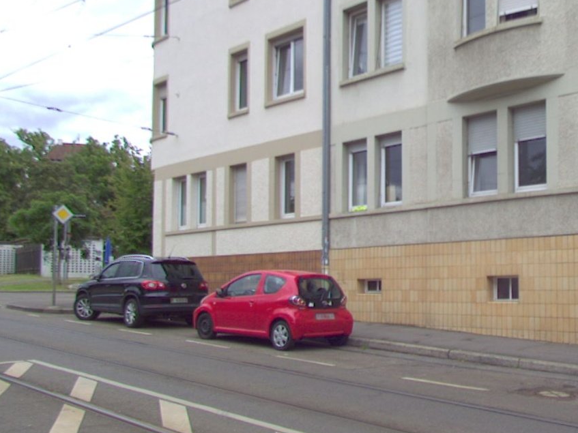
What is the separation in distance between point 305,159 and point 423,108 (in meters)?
4.15

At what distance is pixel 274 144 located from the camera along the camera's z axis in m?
19.3

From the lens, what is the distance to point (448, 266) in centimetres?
1404

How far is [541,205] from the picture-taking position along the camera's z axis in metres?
12.4

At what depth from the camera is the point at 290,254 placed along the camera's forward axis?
18.5 metres

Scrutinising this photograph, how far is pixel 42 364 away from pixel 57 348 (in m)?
2.18

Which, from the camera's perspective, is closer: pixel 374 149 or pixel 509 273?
pixel 509 273

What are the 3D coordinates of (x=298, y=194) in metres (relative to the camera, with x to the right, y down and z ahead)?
(0.30, -0.56, 18.43)

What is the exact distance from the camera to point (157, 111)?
82.4 feet

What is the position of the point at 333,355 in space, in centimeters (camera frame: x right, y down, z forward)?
(82, 248, 1249)

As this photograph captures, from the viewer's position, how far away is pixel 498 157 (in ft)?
43.4

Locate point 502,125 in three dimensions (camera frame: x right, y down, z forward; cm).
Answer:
(428, -180, 1324)

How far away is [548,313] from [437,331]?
276 centimetres

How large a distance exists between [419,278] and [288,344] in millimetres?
3717

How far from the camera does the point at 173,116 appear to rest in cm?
2399

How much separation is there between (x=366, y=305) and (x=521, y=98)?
19.6ft

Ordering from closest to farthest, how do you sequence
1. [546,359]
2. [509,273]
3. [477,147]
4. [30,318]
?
[546,359], [509,273], [477,147], [30,318]

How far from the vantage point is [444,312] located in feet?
46.1

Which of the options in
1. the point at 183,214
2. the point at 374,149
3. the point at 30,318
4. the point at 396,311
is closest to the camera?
the point at 396,311

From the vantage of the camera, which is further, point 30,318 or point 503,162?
point 30,318

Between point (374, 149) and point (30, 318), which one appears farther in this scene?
point (30, 318)

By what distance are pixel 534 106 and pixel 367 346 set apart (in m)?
5.66

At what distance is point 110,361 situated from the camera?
11549mm
